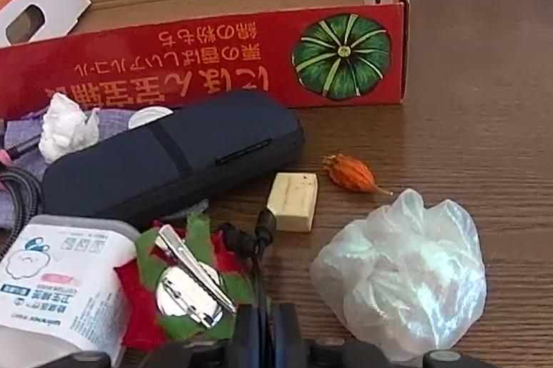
- the translucent plastic bag @ (399,276) distance from lens: 6.9 inches
- grip width for the translucent plastic bag @ (399,276): 2.3 inches
